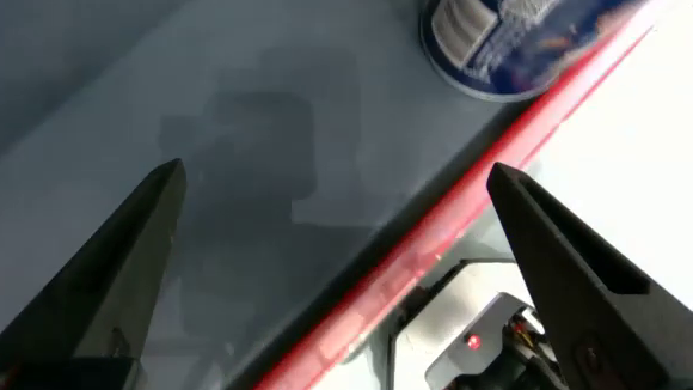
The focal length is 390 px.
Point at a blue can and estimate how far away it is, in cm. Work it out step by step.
Pixel: (510, 22)
Endpoints: (421, 35), (600, 35)
Span in pixels = 600 - 421 = 179 px
Real span ≈ 6.6 cm
Distance from the camera = focal length * real span / span in pixels = 390 * 6.6 / 179 = 14.4 cm
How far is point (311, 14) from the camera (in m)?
0.185
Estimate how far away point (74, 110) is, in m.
0.180
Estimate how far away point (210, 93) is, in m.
0.179
